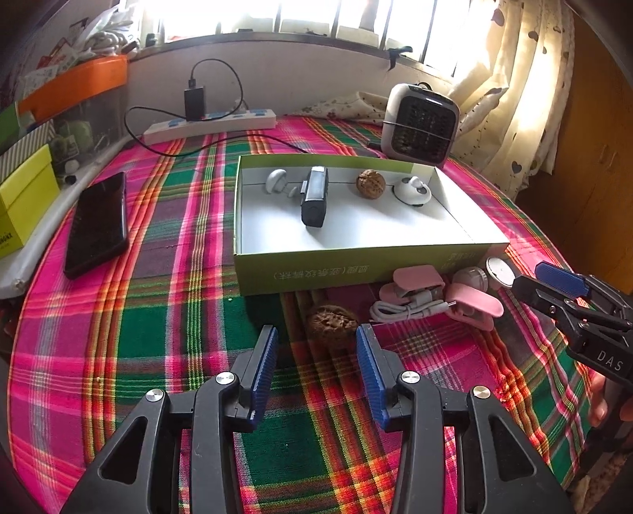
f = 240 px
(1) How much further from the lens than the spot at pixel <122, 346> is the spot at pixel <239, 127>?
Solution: 26.1 cm
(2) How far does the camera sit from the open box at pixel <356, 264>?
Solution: 14.7 cm
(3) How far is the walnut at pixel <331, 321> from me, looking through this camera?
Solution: 12.2 cm
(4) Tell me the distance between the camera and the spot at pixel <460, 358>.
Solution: 13.7 cm
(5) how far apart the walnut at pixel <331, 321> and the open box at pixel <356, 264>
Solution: 4.2 cm
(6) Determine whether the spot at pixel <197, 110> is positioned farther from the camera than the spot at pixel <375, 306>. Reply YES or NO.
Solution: YES
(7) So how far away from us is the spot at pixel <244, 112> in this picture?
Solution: 38.3 cm
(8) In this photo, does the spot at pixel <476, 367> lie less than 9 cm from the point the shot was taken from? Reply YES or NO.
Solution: NO
